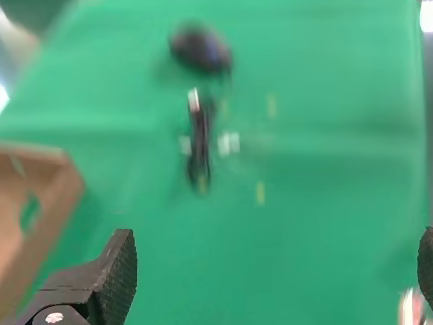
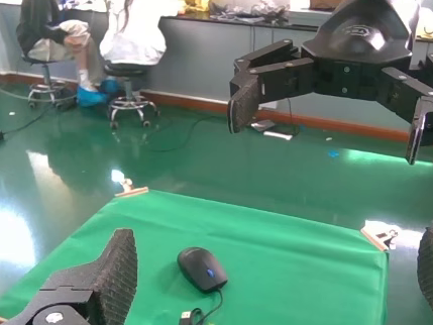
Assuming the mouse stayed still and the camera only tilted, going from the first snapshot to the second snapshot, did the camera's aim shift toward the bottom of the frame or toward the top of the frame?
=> Toward the top of the frame
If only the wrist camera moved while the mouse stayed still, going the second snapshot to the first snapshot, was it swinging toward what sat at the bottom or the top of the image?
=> The bottom
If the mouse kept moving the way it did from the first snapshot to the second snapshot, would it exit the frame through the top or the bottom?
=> The bottom
